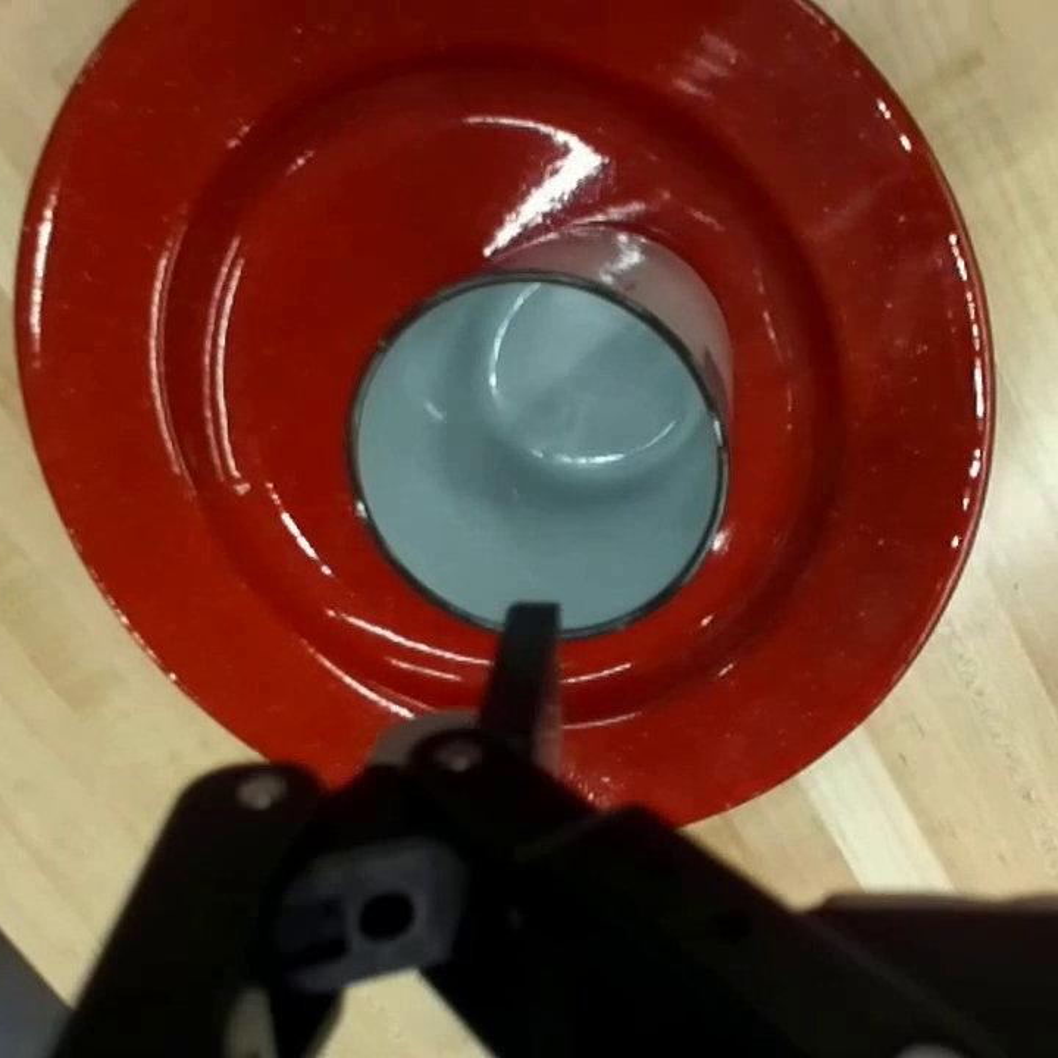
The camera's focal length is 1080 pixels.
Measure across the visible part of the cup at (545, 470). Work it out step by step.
Real span ≈ 7.3 cm
Endpoints: (449, 289), (627, 622)
Span in pixels = √((627 − 449)² + (622 − 289)²) = 378 px
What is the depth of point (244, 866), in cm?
9.5
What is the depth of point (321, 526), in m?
0.32
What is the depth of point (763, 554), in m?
0.30
